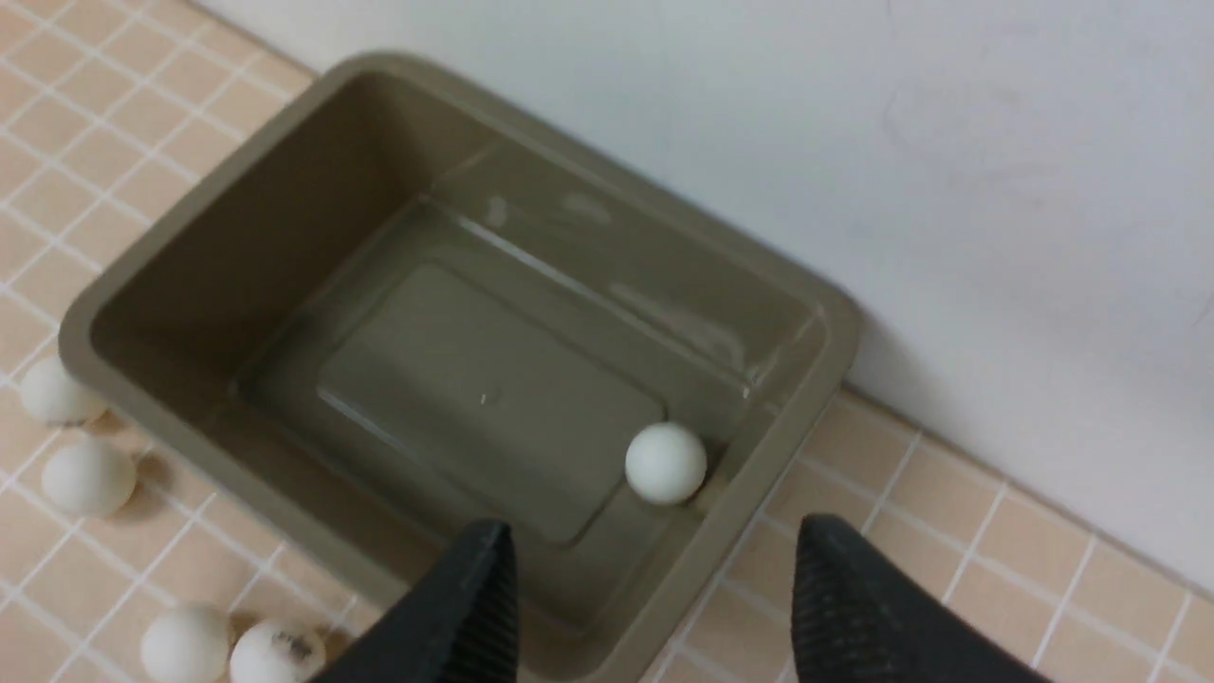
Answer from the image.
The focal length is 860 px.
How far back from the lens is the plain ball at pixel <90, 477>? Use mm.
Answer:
411
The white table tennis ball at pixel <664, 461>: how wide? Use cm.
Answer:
4.0
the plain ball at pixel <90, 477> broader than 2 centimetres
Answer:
yes
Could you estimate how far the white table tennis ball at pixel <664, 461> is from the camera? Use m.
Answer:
0.412
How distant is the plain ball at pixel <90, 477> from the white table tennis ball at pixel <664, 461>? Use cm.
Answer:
27.3
